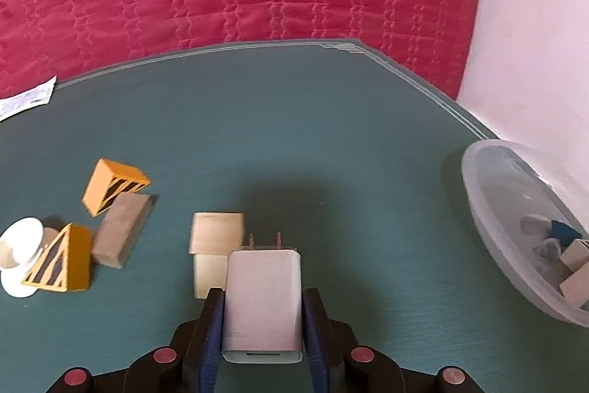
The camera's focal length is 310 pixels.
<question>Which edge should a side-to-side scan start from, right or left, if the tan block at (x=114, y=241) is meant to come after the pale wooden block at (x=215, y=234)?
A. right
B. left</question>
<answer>A. right</answer>
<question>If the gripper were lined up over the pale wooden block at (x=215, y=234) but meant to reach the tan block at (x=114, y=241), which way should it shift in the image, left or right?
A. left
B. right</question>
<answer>A. left</answer>
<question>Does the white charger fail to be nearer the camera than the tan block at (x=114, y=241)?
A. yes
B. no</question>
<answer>B. no</answer>
